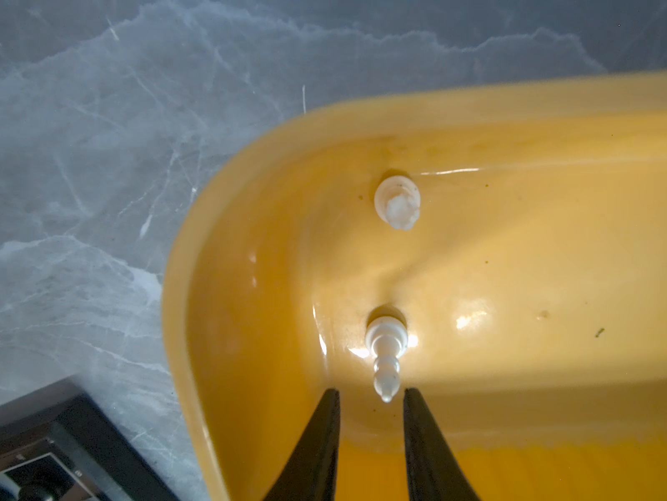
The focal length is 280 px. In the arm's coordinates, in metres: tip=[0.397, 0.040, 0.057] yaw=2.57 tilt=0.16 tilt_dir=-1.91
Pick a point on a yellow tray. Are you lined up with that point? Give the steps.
Yellow tray: pixel (581, 274)
Going straight down, the gripper lands at: (370, 362)
Offset right in the image ≈ 0.091 m
Offset up in the image ≈ 0.028 m
Image right, in the arm's axes = (cos(yaw), sin(yaw)) = (cos(2.57), sin(2.57)) = (-0.841, 0.541)
Image up, in the arm's axes = (-sin(yaw), cos(yaw)) = (-0.541, -0.841)
Move = offset right × image right + offset up × image up = 0.091 × (-0.841, 0.541) + 0.028 × (-0.541, -0.841) = (-0.092, 0.026) m
New position = tip + move = (0.397, 0.040) + (-0.092, 0.026) = (0.305, 0.066) m
Length of the move = √((-0.092)² + 0.026²) = 0.096 m
Lined up (within 0.02 m)? 0.096 ≥ 0.02, so no
